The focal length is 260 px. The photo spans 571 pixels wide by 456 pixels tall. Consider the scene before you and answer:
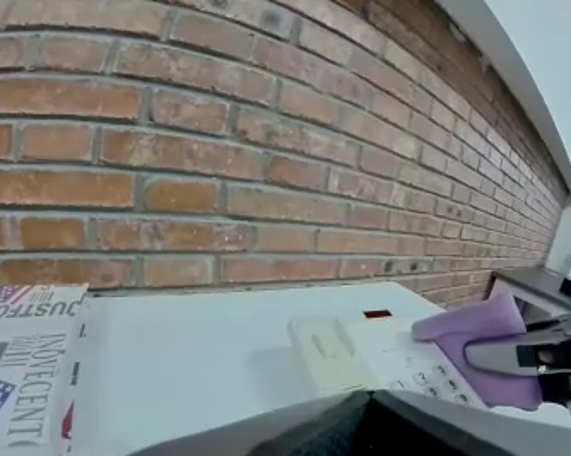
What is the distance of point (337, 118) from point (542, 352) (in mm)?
469

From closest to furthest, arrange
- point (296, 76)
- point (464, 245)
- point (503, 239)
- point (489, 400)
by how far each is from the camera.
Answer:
point (489, 400) < point (296, 76) < point (464, 245) < point (503, 239)

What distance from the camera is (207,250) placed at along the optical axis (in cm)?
43.0

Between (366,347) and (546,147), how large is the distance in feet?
5.096

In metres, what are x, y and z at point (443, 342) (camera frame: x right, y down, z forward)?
(0.154, 0.115, 0.208)

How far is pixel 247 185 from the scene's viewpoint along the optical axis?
43.3cm

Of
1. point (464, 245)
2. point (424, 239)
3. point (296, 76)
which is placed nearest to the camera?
point (296, 76)

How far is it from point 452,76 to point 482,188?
1.336ft

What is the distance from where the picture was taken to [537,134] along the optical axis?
2.732 ft

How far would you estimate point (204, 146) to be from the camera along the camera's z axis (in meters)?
0.395

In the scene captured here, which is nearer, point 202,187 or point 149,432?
point 149,432

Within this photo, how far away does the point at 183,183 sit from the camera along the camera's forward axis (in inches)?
15.58

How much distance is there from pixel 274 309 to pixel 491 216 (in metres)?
0.913

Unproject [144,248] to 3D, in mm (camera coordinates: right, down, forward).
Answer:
(-213, 26, 391)

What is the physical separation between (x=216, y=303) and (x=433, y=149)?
1.975 ft

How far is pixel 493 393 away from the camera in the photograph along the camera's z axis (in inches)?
6.28

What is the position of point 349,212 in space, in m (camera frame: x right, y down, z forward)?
(0.129, -0.034, 0.523)

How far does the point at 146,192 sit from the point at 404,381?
405mm

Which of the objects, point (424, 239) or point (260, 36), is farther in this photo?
point (424, 239)

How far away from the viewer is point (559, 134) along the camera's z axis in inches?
26.14

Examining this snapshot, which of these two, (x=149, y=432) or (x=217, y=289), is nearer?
(x=149, y=432)

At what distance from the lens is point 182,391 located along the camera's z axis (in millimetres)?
226

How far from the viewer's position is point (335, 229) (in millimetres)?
520
